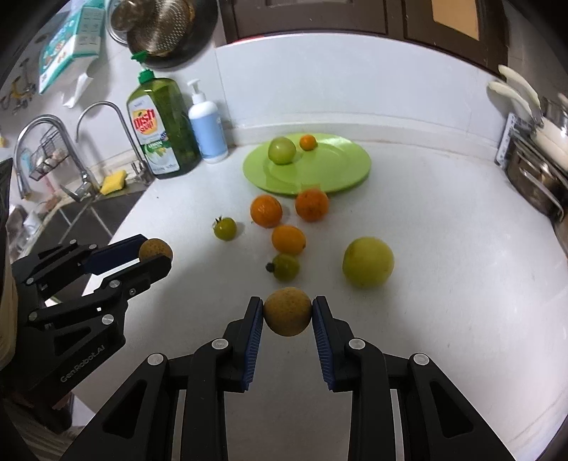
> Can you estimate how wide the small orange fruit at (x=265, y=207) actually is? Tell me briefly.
Best guess: 40 mm.
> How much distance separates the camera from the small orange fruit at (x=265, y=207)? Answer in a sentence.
I'd say 258 mm.
